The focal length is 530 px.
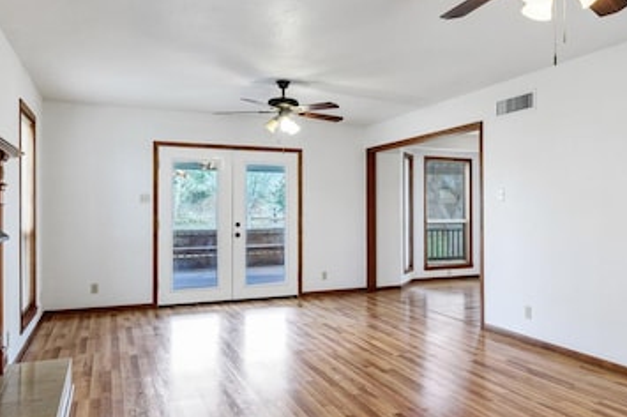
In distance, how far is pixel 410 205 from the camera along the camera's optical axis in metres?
9.07

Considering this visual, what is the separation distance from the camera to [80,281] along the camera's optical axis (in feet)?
23.1

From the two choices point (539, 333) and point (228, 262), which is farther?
point (228, 262)

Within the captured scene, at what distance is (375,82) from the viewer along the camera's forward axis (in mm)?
5332

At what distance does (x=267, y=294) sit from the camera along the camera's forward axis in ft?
25.7

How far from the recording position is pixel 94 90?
6.17 meters

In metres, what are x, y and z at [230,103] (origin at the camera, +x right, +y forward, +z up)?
(-0.99, 6.67, 1.32)

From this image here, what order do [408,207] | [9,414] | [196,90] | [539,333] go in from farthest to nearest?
[408,207] → [196,90] → [539,333] → [9,414]

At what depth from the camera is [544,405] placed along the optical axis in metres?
3.40

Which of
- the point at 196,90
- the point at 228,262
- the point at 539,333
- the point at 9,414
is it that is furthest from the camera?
the point at 228,262

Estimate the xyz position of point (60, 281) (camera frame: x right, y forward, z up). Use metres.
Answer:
(-3.05, 6.98, -0.88)

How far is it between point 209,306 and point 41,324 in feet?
6.24

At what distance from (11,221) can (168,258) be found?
2.82m

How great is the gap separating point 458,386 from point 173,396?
2.04 meters

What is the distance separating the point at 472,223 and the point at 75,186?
6473mm

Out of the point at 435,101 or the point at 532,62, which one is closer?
the point at 532,62

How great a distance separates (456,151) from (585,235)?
5176 mm

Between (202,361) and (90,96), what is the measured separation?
3.53 meters

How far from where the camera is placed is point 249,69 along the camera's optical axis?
4.96 meters

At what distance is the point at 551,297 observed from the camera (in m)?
4.66

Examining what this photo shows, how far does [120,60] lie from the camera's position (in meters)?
4.84

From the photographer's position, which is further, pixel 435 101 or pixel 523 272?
pixel 435 101

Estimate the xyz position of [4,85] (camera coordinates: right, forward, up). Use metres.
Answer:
(-2.30, 4.29, 0.94)
